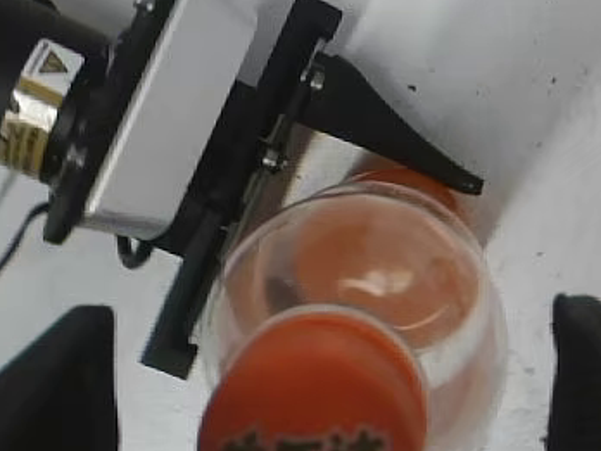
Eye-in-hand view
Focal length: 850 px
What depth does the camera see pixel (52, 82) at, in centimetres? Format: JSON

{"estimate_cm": 27.7}

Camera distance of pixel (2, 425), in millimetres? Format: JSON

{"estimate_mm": 88}

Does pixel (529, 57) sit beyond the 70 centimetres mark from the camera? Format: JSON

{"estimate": false}

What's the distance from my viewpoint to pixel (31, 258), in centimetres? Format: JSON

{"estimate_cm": 37.4}

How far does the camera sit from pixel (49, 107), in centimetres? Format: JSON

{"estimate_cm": 27.7}

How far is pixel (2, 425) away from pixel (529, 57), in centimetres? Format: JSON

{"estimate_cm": 27.7}

